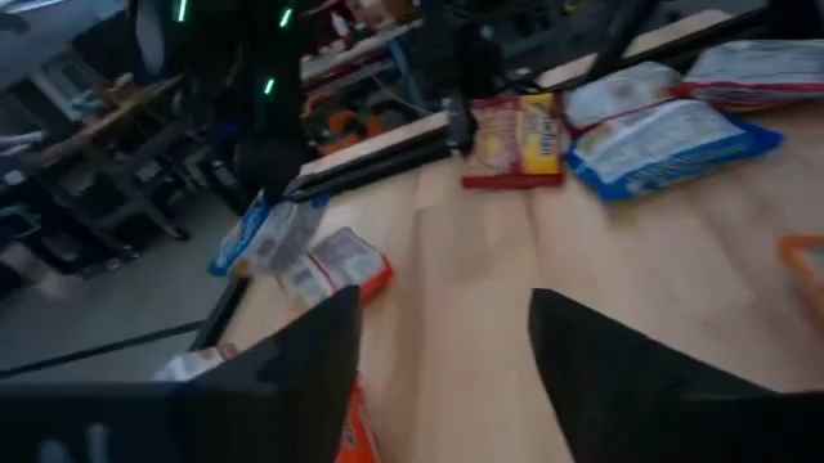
* **the orange Maruchan packet at pixel (513, 161) left-right relation to gripper:** Right.
* **the orange Maruchan packet at pixel (513, 161) forward distance from tips along the gripper's pointing direction:** 38.2cm.
